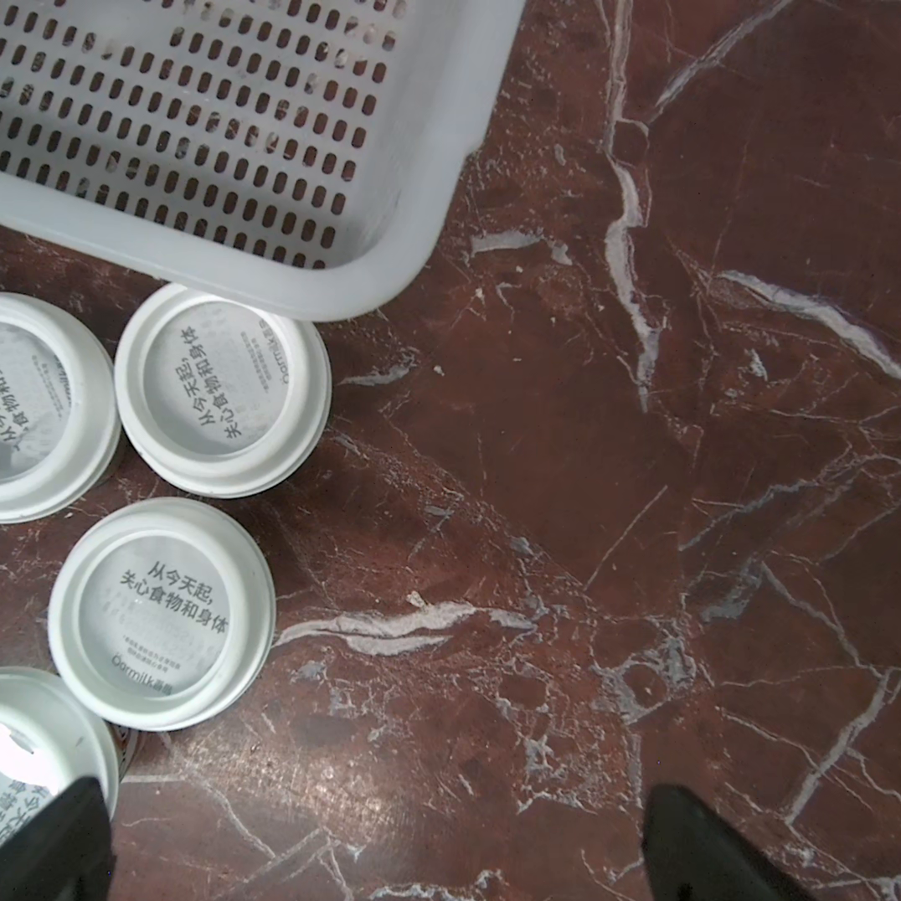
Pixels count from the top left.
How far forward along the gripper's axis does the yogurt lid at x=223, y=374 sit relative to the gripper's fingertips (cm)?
Roughly 13 cm.
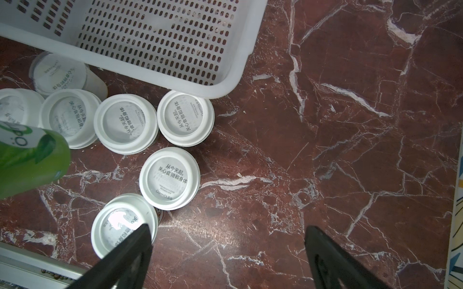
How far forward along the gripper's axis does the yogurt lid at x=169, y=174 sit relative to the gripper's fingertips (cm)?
Roughly 10 cm.
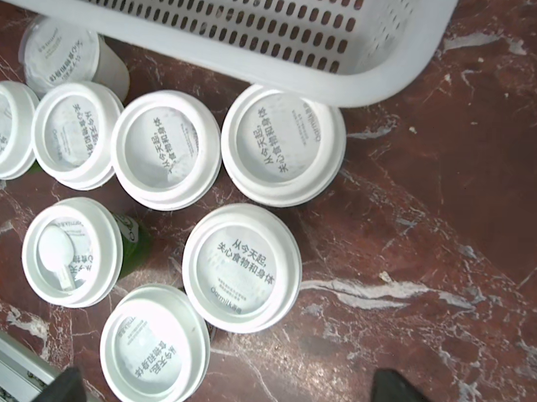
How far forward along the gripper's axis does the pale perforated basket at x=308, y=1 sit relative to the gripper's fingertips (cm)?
Roughly 23 cm.
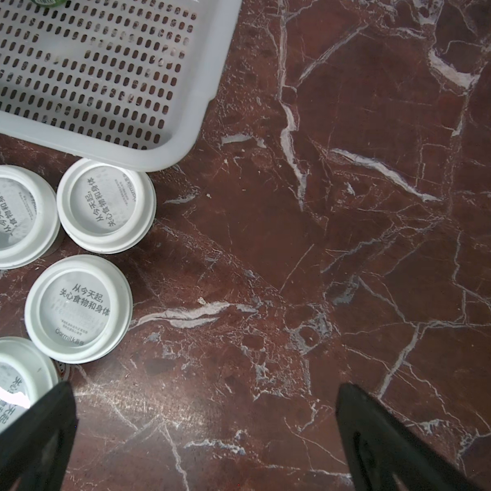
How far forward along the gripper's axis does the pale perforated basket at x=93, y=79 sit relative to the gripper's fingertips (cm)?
Roughly 27 cm.
